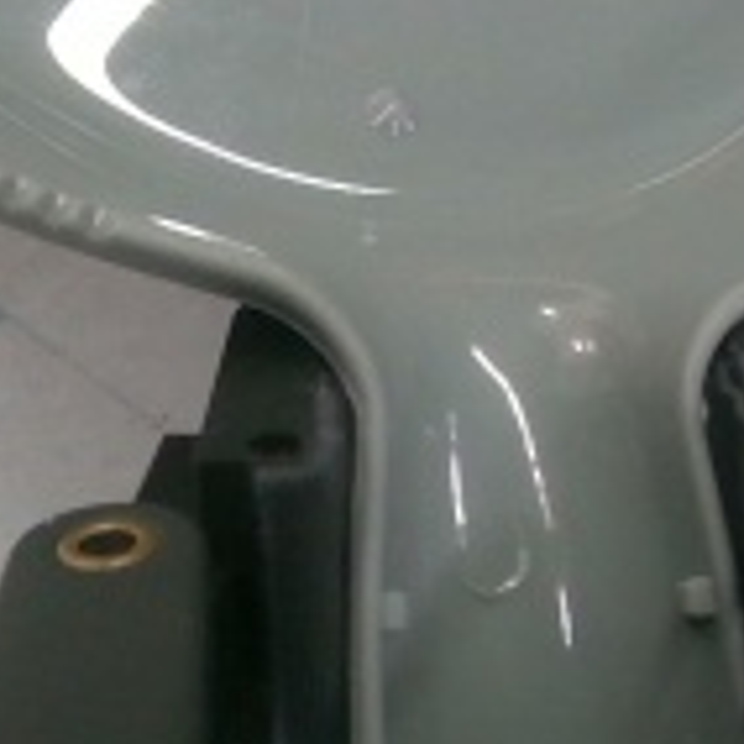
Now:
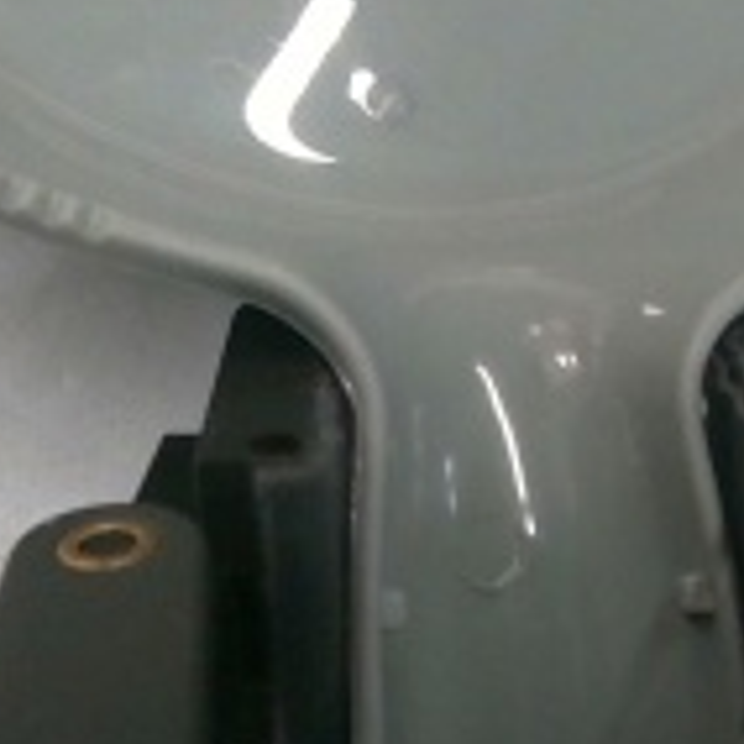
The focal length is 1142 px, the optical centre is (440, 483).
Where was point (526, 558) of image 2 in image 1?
moved
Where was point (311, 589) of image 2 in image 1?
on the gripper
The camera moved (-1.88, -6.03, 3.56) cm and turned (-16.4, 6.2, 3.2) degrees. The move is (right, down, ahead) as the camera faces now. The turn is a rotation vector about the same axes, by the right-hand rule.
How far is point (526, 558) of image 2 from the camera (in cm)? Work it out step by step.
Same point in image 1: it moved, so can't triangulate
Depth by eye ≈ 8.8 cm
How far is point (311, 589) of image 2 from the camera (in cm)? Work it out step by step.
Same point in image 1: it moves with the camera, so can't triangulate
Depth by eye ≈ 8.1 cm
